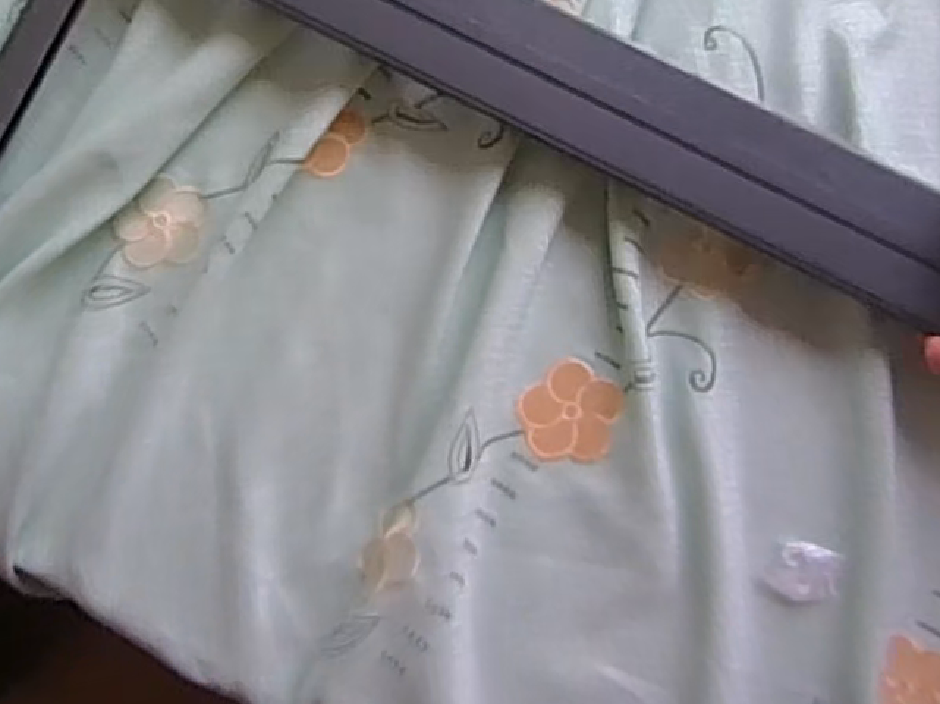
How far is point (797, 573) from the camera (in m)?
0.499
